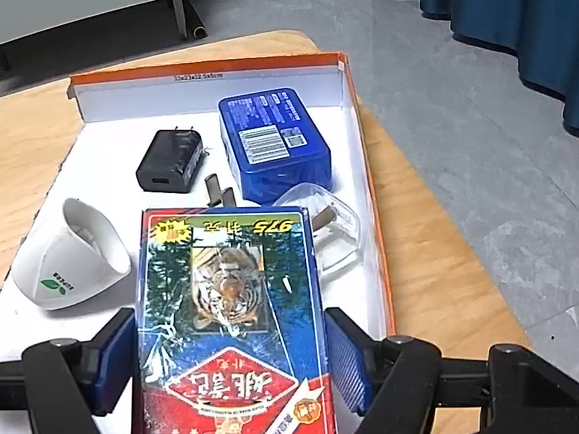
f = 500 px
### the blue box at (274, 143), width
The blue box at (274, 143): about 2.4 inches.

